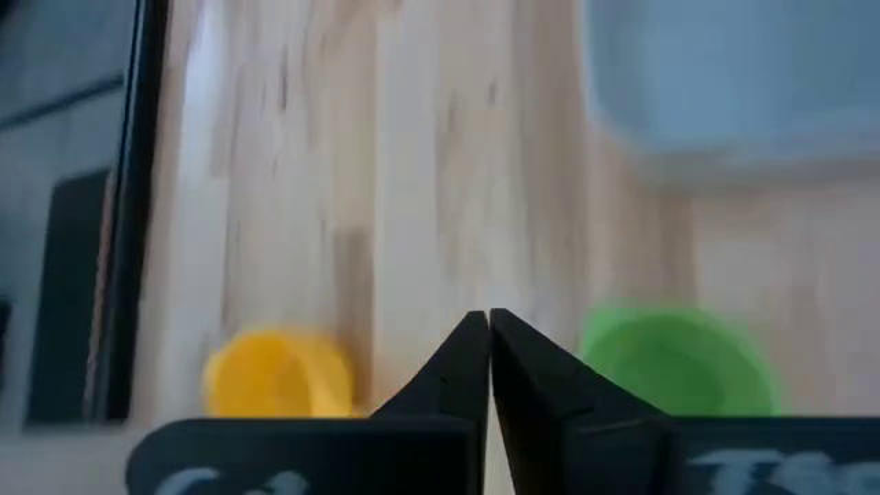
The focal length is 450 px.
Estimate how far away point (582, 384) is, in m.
0.067
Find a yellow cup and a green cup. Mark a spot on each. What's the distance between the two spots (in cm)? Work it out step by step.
Yellow cup: pixel (279, 376), depth ≈ 27.2 cm
Green cup: pixel (685, 363), depth ≈ 20.0 cm
Offset across the image ≈ 21.1 cm
Depth offset = 27.2 − 20.0 = 7.2 cm
Straight-line distance = √(offset across the image² + depth offset²) = √(21.1² + 7.2²) = 22.3 cm
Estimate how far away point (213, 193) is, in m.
0.343
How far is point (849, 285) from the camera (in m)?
0.180
